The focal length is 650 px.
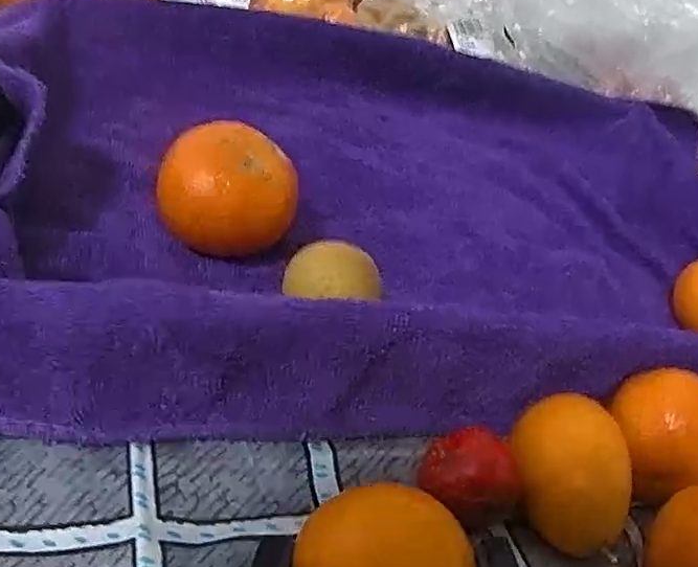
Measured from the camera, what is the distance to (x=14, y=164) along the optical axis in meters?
0.15

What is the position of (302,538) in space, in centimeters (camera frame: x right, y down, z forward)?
(-0.8, 4.5, 10.7)

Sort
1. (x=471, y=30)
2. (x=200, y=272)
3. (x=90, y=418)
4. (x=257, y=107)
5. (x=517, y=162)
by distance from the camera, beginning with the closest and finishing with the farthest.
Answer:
(x=90, y=418), (x=200, y=272), (x=257, y=107), (x=517, y=162), (x=471, y=30)

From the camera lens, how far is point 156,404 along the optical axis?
130 millimetres

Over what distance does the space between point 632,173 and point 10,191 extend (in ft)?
0.97

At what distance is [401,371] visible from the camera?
14.3cm

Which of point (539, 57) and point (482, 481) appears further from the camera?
point (539, 57)

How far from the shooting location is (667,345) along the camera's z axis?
6.56 inches

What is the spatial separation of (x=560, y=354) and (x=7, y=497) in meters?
0.13

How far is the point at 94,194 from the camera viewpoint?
0.20 meters

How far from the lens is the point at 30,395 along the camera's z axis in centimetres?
12.1

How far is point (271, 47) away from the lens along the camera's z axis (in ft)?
0.94

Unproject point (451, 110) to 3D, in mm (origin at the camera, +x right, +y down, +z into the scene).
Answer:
(52, -91, 322)

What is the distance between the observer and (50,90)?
213 millimetres

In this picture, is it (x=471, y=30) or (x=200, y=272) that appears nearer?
(x=200, y=272)

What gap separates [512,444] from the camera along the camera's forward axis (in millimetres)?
149

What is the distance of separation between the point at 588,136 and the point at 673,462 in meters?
0.24

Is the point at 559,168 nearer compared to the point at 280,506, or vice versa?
the point at 280,506

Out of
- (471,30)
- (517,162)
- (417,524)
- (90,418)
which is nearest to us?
(417,524)

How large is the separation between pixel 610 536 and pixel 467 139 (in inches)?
8.47

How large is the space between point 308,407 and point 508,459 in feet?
0.15

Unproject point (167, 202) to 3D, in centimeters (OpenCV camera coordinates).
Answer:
(-5.1, -2.4, 17.6)

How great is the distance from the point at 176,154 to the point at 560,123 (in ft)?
0.79
